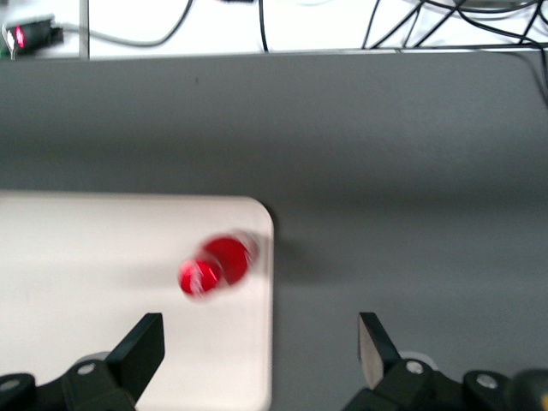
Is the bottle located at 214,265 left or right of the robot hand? It's left for the bottle located at 214,265.
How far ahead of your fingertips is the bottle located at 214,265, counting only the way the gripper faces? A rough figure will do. 14 cm from the fingertips.
